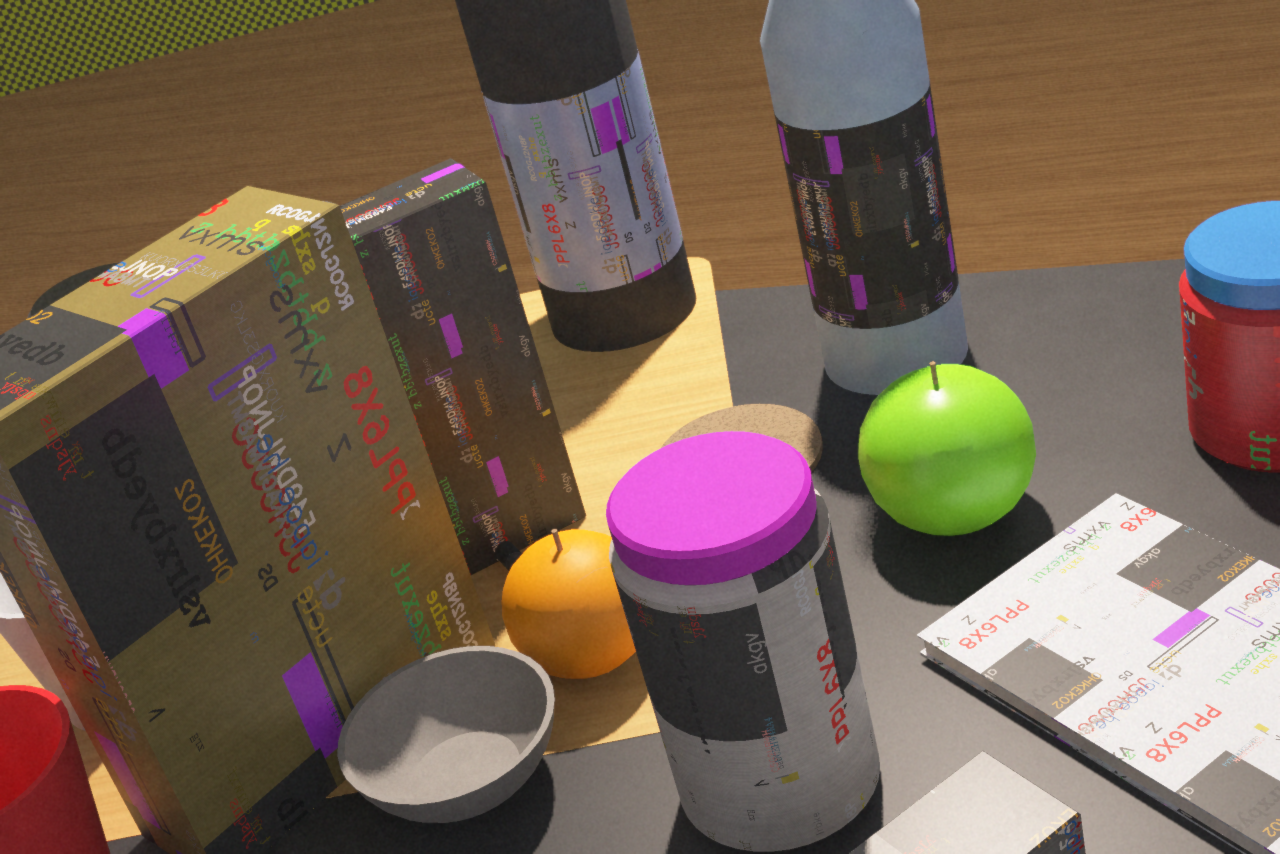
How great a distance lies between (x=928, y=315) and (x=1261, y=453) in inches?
7.16

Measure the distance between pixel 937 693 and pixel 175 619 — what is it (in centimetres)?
30.2

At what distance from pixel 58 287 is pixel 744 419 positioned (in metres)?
0.39

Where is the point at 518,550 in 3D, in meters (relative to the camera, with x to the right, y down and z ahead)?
(-0.058, 0.059, 0.838)

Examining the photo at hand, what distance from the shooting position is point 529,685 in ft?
2.40

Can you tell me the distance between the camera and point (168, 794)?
2.235ft

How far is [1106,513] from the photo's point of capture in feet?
2.49

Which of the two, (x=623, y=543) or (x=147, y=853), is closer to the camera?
(x=623, y=543)

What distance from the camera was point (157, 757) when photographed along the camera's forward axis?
665mm

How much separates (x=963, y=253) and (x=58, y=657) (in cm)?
194.2

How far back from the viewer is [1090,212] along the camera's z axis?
2.48 m

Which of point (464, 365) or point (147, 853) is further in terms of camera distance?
point (464, 365)

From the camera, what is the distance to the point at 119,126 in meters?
3.74

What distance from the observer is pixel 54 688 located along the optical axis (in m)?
0.79

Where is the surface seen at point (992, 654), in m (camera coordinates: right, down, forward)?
(0.142, 0.092, 0.702)

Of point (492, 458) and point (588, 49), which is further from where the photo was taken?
point (588, 49)

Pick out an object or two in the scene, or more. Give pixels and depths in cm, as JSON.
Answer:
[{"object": "jar", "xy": [744, 639], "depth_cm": 59.2}, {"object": "box", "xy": [466, 358], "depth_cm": 79.6}]

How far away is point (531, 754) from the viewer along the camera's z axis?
684 mm
